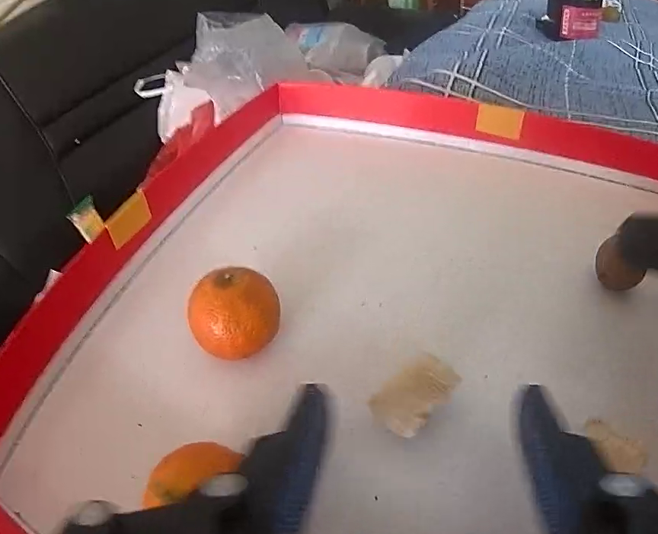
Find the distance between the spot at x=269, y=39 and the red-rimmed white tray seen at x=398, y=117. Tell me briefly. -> Around 0.515 meters, point to point.
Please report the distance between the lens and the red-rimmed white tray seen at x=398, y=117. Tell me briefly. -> Close to 0.249 meters.
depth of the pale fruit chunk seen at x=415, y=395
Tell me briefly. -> Roughly 0.123 meters.
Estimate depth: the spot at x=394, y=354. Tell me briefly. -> Roughly 0.151 meters.
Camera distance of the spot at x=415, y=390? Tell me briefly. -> 0.124 meters or so.
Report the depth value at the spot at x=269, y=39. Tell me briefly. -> Somewhere near 0.667 meters.
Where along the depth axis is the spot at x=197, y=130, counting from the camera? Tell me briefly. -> Around 0.615 meters.
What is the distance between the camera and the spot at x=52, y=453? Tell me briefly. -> Estimated at 0.133 meters.
